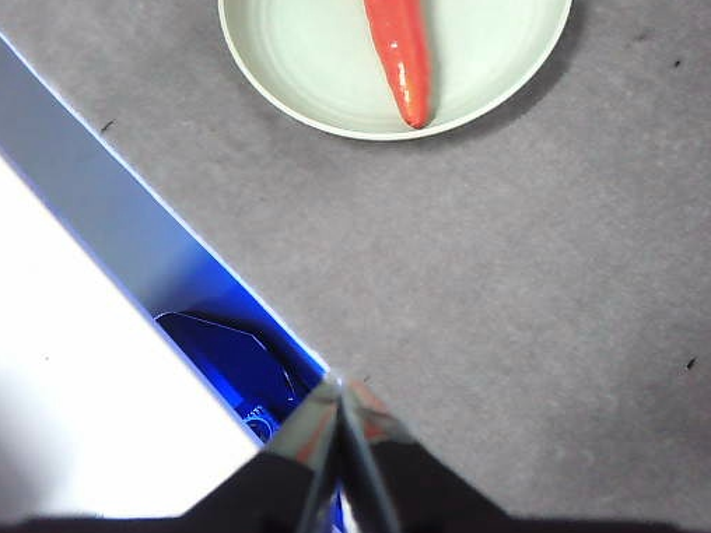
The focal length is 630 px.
Guess how far the spot at (45, 316) is from the lens. Answer in a sentence.
Answer:
I'd say 34.7 cm.
Less than 60 cm from the camera: is that where the spot at (372, 167) is? Answer yes or no.
Answer:
Yes
Given the spot at (672, 350) and the spot at (469, 65), return the one closer to the camera. Tell me briefly.
Answer:
Closer: the spot at (672, 350)
Could you estimate how far the spot at (595, 304) is from the camera? Tell me briefly.
Answer:
Depth: 32.5 cm.
I'm wondering how far the spot at (469, 65) is from the spot at (497, 118). Answer in a sentence.
Answer:
The distance is about 3.6 cm.
Range to the spot at (121, 466)? Tell me briefly.
Answer:
Roughly 32.3 cm from the viewpoint.
What is the depth value of the spot at (497, 118)? Tell me briefly.
Answer:
Maybe 35.6 cm.
